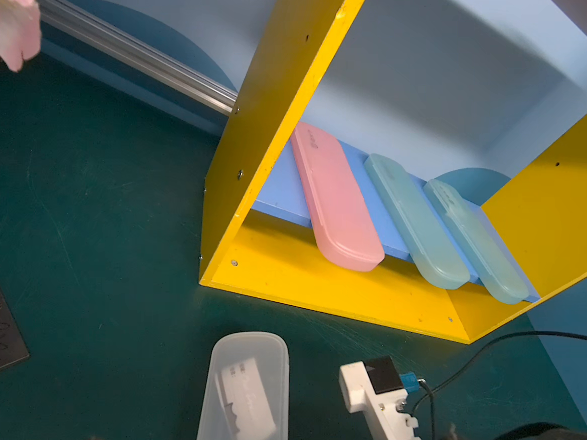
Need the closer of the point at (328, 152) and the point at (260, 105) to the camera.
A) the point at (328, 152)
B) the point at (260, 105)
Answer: B)
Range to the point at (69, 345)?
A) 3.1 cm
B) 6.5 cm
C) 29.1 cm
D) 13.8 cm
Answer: C)
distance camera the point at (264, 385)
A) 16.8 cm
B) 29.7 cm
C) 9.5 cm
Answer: B)
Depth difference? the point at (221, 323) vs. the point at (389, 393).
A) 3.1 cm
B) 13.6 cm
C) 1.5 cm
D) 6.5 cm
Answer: B)
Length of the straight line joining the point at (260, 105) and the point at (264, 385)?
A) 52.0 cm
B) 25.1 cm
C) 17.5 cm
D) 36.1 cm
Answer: B)
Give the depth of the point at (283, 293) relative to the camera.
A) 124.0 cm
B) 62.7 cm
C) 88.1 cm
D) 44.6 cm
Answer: D)
